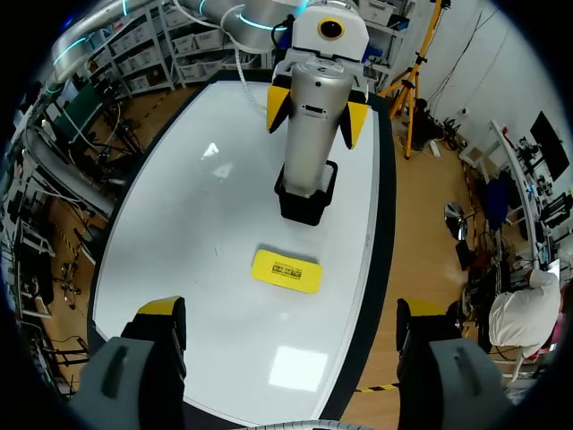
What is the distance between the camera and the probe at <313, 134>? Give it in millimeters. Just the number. 157
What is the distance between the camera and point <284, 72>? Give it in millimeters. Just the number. 149
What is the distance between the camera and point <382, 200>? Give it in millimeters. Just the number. 373
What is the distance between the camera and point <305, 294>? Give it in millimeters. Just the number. 301
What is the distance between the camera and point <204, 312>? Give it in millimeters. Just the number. 279
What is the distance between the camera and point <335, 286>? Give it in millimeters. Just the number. 306
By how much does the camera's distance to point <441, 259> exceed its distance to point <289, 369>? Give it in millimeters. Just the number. 872
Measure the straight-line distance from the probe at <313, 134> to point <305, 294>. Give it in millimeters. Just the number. 248
